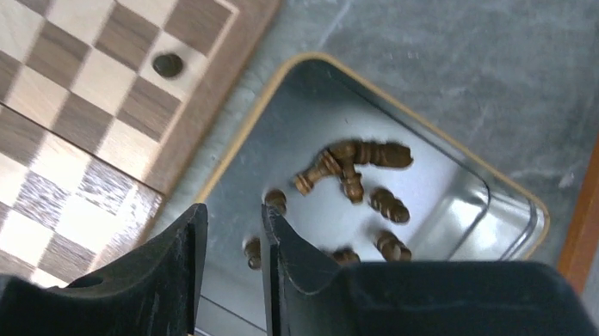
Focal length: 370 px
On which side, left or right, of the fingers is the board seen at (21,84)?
The answer is left.
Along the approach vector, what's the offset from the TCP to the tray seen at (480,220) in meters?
0.061 m along the approach axis.
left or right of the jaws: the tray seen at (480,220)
Pretty sure it's right.
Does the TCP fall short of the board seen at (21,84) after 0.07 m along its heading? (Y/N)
Y
